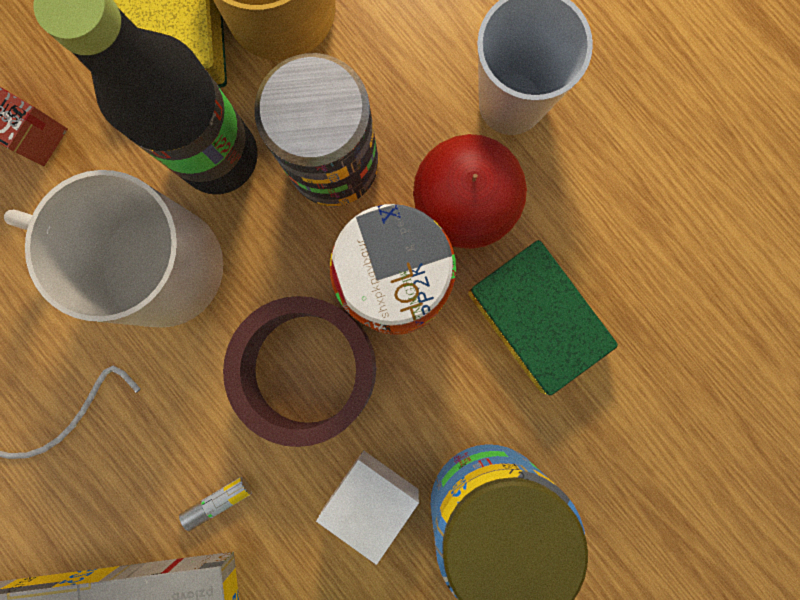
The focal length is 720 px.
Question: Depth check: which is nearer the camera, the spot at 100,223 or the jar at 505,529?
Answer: jar at 505,529

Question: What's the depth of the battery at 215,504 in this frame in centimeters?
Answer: 50.0

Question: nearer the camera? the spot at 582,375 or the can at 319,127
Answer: can at 319,127

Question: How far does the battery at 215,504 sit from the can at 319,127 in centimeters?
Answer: 26.9

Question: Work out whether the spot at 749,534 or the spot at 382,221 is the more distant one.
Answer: spot at 749,534

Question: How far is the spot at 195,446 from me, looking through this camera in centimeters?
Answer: 51.8

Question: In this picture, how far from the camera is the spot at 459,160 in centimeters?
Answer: 46.0

